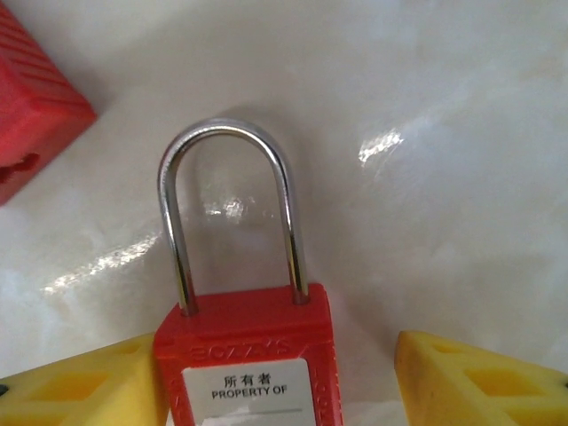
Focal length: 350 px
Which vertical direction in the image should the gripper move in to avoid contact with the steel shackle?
Down

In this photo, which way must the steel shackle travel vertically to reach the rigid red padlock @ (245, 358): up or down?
Down

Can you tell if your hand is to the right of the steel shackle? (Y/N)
Y

